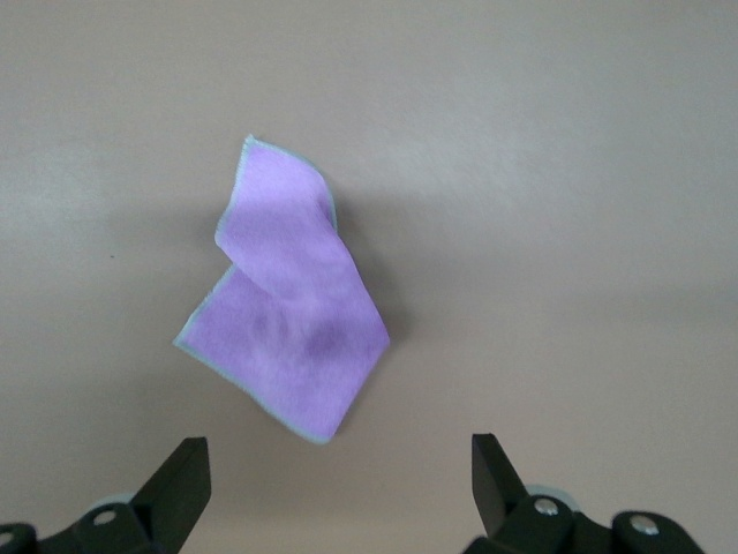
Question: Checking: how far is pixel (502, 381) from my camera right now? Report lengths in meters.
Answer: The z-distance from the camera to pixel (502, 381) is 0.391 m.

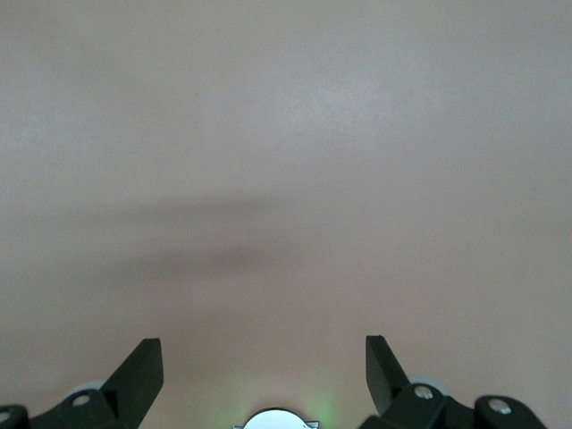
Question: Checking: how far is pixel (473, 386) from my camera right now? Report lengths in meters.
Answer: The z-distance from the camera to pixel (473, 386) is 0.715 m.

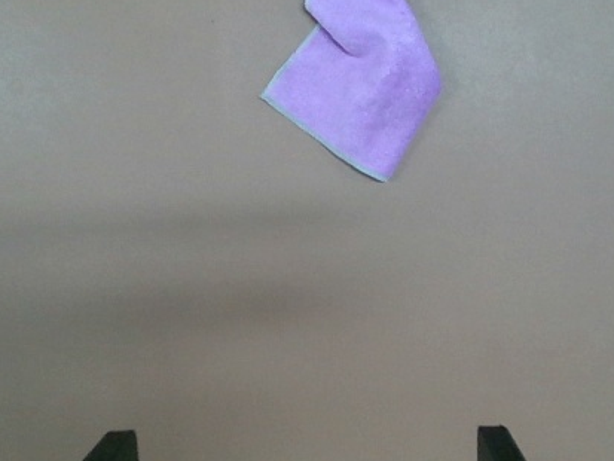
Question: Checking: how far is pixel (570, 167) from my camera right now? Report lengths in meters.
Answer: The z-distance from the camera to pixel (570, 167) is 0.602 m.

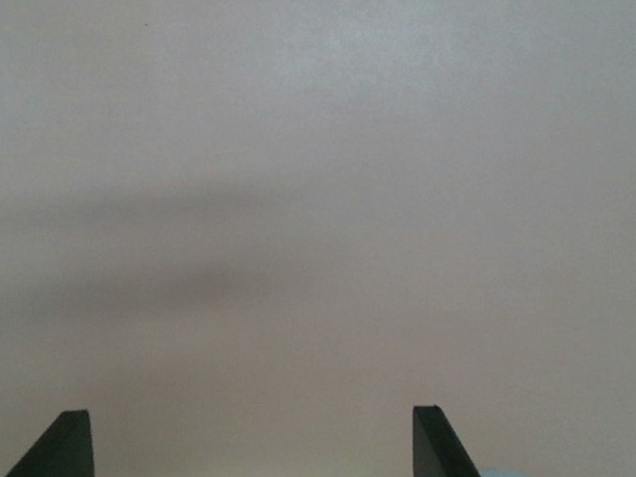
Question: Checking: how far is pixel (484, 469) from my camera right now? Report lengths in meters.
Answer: The z-distance from the camera to pixel (484, 469) is 0.729 m.

